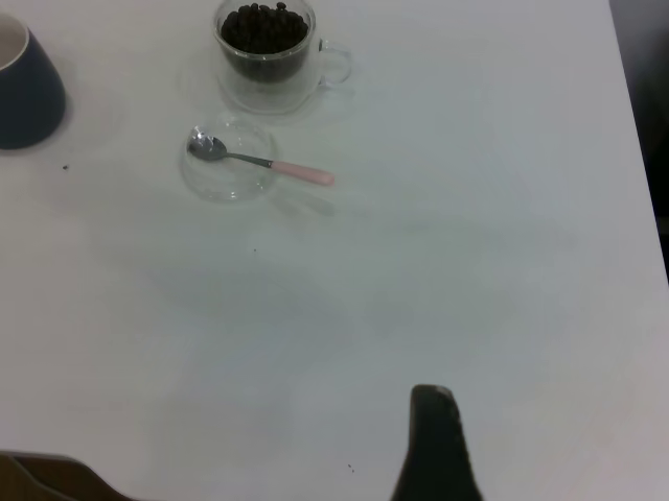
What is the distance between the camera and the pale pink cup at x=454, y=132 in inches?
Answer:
I can't tell, because I don't see any pale pink cup.
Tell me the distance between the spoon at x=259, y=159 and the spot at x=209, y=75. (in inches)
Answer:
The distance is about 4.4 inches.
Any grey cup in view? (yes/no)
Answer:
Yes
